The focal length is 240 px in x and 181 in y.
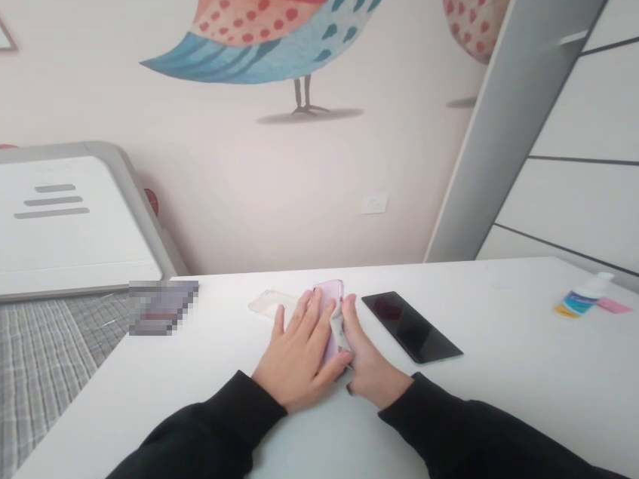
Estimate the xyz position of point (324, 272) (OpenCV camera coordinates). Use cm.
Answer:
(0.6, 10.6, 57.6)

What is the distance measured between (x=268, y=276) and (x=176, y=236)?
1.778 feet

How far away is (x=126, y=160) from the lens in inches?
21.79

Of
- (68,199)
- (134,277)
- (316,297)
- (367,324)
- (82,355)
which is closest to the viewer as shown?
(316,297)

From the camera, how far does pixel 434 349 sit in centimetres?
36.7

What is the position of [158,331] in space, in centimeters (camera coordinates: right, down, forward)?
(-30.1, 22.8, 39.5)

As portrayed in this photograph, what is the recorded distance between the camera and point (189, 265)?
0.941 meters

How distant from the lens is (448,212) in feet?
3.075

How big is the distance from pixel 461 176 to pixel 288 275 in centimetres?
70.7

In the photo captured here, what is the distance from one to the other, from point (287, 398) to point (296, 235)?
2.439 feet

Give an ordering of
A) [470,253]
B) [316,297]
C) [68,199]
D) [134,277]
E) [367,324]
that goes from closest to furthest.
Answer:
[316,297] → [367,324] → [68,199] → [134,277] → [470,253]

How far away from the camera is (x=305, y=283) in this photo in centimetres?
51.6

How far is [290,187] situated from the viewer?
83.1 cm

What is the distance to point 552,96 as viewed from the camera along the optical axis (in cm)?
64.1

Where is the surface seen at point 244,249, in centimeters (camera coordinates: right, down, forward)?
(-31.6, 5.8, 95.2)

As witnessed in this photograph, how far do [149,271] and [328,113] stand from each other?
0.848m

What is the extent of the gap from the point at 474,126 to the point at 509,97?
0.098 m

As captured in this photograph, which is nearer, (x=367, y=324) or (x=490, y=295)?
(x=367, y=324)

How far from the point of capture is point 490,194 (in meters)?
0.801

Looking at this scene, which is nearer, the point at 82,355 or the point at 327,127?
the point at 82,355

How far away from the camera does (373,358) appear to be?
0.875ft

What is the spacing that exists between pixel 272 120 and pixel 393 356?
0.796 meters

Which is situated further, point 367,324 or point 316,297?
point 367,324
